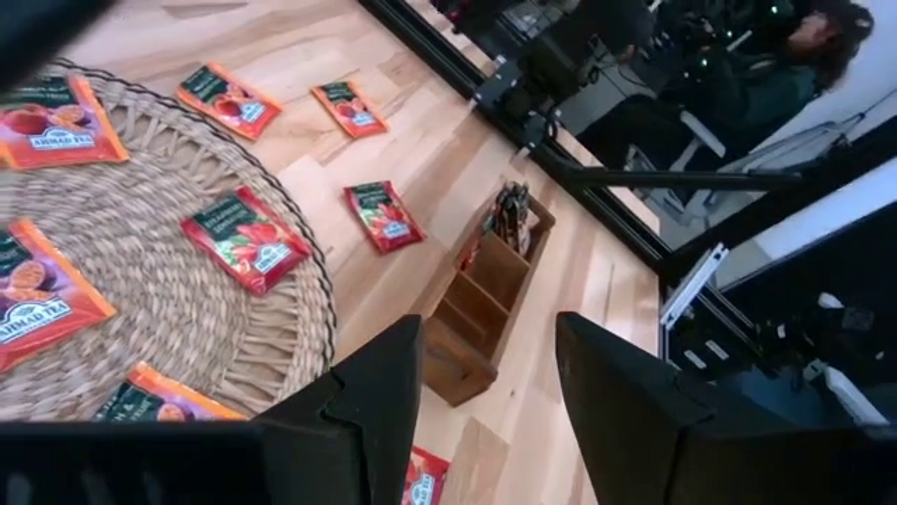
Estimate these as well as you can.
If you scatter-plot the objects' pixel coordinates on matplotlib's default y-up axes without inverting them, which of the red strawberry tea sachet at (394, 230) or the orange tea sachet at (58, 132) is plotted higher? the red strawberry tea sachet
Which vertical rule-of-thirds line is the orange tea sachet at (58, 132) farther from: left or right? right
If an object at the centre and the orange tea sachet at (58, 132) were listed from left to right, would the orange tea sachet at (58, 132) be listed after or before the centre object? before
